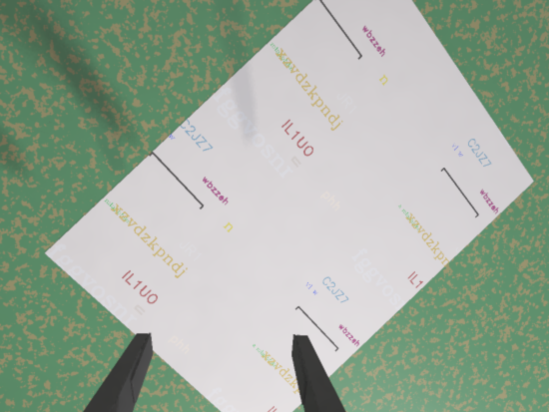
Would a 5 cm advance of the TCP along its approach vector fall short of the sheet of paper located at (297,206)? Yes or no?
yes

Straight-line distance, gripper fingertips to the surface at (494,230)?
23.5 cm away.

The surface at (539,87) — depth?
Close to 24.5 cm.

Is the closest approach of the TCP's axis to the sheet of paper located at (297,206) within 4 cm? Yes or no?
no

